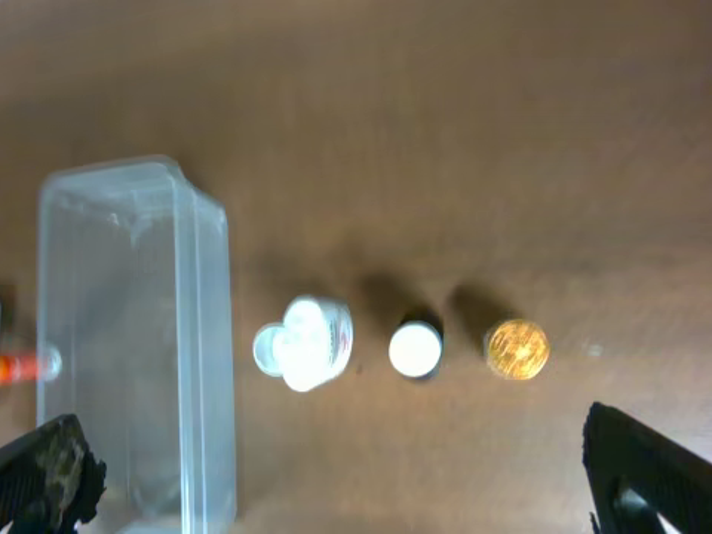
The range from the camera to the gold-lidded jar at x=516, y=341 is 32.9 centimetres.
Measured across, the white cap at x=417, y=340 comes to 3.1 centimetres.
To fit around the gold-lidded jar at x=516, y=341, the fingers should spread 4.1 centimetres.
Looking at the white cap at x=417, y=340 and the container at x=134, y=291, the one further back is the container.
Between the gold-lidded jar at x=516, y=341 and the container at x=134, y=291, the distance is 35.1 centimetres.
